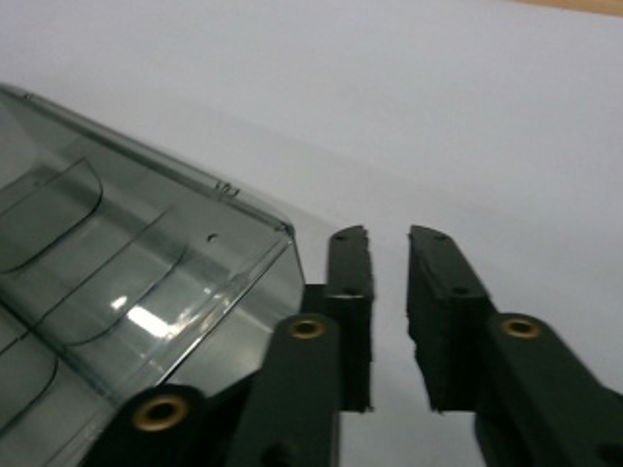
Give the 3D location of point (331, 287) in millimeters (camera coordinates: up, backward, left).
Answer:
(-10, -81, -4)

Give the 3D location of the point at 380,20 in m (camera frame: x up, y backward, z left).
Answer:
(0.151, -0.296, -0.049)

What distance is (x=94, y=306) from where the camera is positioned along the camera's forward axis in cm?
17.1

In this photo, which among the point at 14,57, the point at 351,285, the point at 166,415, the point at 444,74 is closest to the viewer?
the point at 166,415

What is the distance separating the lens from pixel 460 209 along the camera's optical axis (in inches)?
6.87

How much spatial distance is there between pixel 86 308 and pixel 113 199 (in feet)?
0.198

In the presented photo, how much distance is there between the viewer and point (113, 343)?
158mm

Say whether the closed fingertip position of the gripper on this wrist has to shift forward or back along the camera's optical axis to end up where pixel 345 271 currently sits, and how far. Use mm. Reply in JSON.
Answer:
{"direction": "back", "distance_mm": 24}

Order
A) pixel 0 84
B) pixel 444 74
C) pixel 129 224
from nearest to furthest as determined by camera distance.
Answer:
pixel 129 224 → pixel 444 74 → pixel 0 84

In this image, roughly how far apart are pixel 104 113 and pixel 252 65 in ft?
0.311

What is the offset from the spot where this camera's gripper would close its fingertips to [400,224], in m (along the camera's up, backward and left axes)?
(0.010, -0.063, -0.018)

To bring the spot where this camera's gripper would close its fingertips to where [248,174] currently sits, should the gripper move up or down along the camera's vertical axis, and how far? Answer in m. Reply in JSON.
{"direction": "up", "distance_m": 0.035}

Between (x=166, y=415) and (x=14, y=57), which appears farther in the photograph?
(x=14, y=57)

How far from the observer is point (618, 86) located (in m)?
0.210

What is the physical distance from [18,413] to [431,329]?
142 millimetres

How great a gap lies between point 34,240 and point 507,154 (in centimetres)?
21.9

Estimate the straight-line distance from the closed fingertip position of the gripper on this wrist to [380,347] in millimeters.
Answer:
44

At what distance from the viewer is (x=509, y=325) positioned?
0.067 meters

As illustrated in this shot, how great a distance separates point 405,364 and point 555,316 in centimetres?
5.5

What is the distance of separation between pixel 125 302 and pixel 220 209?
55 mm

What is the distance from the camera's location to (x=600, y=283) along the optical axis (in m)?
0.142

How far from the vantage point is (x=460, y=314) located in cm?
7.2

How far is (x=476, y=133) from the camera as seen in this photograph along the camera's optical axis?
204 millimetres

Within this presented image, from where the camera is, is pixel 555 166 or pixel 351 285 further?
pixel 555 166

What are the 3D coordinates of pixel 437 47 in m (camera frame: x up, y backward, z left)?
(0.118, -0.261, -0.080)

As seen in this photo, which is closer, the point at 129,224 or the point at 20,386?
the point at 20,386

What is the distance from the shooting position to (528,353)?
59 mm
